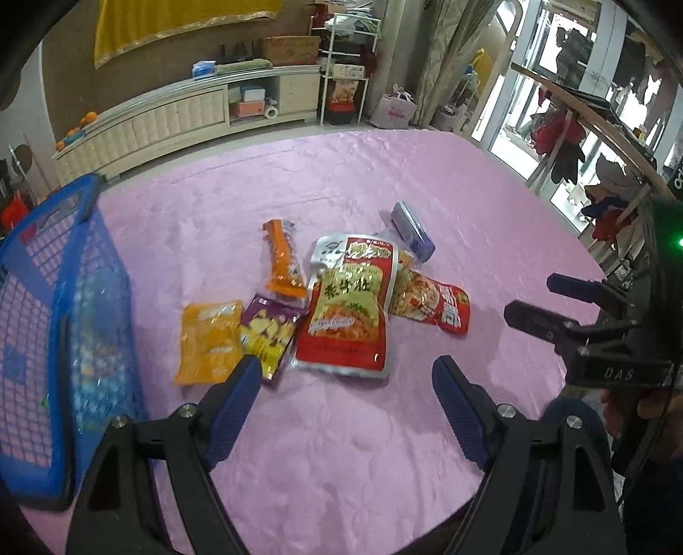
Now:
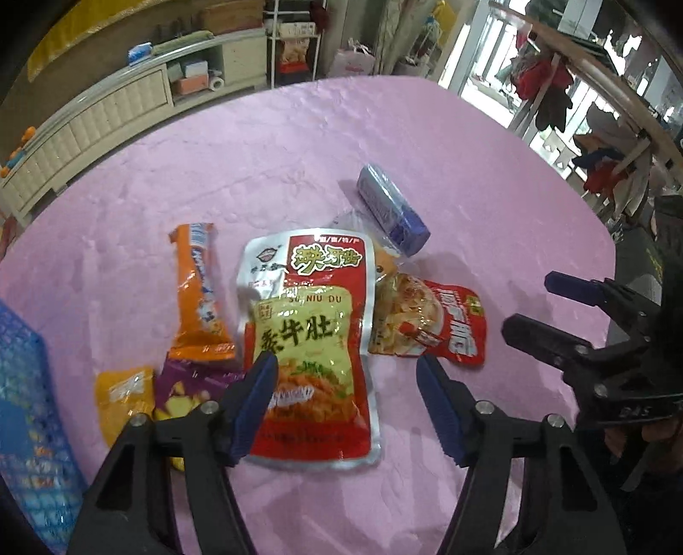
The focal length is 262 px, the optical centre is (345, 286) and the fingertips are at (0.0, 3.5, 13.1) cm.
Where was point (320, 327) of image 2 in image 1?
[362, 285]
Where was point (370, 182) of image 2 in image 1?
[400, 213]
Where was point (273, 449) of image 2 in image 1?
[321, 356]
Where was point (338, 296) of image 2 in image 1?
[375, 271]
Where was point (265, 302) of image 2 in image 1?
[330, 270]
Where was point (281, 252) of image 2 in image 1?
[342, 244]
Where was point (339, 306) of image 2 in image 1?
[375, 276]
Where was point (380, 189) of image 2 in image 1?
[406, 217]
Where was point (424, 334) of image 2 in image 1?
[425, 307]
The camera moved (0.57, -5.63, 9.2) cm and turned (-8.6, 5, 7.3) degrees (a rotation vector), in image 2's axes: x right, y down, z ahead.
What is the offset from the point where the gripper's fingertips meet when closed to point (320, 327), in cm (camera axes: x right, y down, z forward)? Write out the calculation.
Same point in image 1: (362, 285)
Lens distortion: small
Without the rotation = (362, 285) rotated by (8.6, -5, -7.3) degrees = (336, 245)
Disparity in y = 245 - 327 = -82 px
Pixels from centre = 245 - 286 = -41 px
Depth = (focal length * move down - pixels from centre * move ahead) / disparity = (262 * (-5.63) - (-41) * 9.2) / (-82) = (-1475.06 - (-377.2)) / (-82) = -1097.86 / (-82) = 13.4 cm
Right of the camera = (x - centre x) * depth / focal length = (320 - 345) * 13.4 / 262 = -1.3 cm
Down from the camera = (y - centre y) * depth / focal length = (327 - 286) * 13.4 / 262 = 2.1 cm
From the fingertips = (right, down, depth) - fingertips = (-1.3, 2.1, 13.4) - (0.0, 3.5, 13.1) = (-1.3, -1.4, 0.3) cm
Would the fingertips close on that exact spot? maybe
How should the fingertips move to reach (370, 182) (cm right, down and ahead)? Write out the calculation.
Same point in image 1: (400, 213)
Lens distortion: small
Without the rotation = (400, 213) rotated by (8.6, -5, -7.3) degrees = (366, 164)
Disparity in y = 164 - 182 = -18 px
Pixels from centre = 164 - 286 = -122 px
Depth = (focal length * move down - pixels from centre * move ahead) / disparity = (262 * (-5.63) - (-122) * 9.2) / (-18) = (-1475.06 - (-1122.4)) / (-18) = -352.66 / (-18) = 19.6 cm
Right of the camera ~ 2.0 cm
Down from the camera ~ -8.3 cm
From the fingertips = (right, down, depth) - fingertips = (2.0, -8.3, 19.6) - (0.0, 3.5, 13.1) = (2.0, -11.8, 6.5) cm
Would the fingertips close on that exact spot? no
